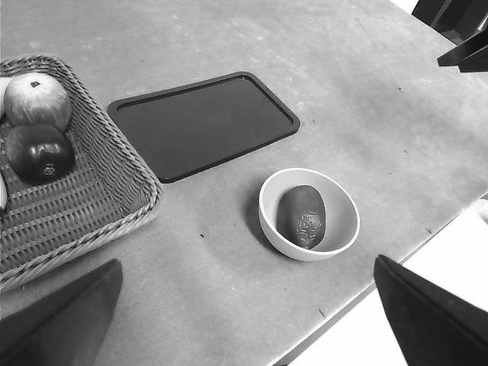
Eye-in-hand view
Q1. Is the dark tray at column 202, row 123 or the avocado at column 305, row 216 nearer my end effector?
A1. I'd say the avocado.

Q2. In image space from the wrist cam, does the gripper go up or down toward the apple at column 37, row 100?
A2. Needs to go up.

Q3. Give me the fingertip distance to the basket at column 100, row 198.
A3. The gap is 32.0 cm.

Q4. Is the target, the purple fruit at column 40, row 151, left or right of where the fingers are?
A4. Left, I think.

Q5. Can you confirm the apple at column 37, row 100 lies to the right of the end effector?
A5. nope

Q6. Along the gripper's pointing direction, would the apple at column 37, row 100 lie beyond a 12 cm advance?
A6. yep

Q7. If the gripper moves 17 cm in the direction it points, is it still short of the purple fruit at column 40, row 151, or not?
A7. yep

